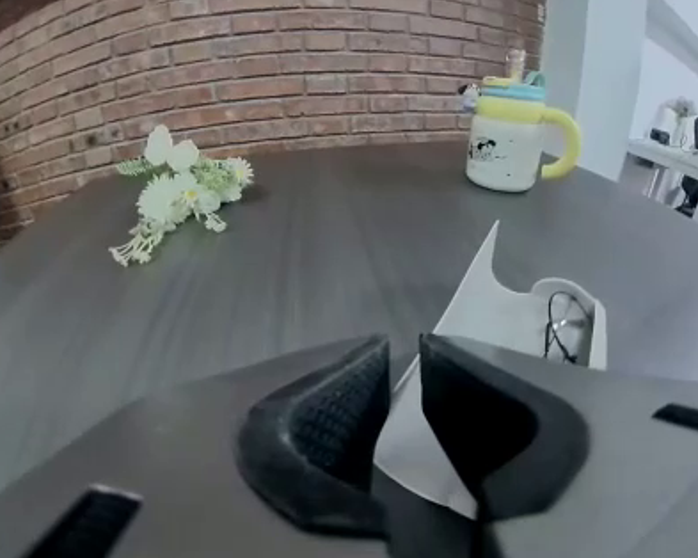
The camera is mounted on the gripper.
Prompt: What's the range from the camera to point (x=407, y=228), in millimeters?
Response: It's about 288 millimeters away.

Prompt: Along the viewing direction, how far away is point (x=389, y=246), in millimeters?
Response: I'd estimate 265 millimeters.

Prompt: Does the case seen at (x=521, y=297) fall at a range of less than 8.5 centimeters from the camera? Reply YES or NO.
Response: NO.

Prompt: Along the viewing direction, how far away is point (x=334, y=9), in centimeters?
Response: Its depth is about 47.5 centimeters.

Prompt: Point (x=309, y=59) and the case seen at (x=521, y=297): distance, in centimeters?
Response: I'd say 73.7 centimeters.

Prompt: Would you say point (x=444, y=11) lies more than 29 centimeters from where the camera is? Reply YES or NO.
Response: YES.

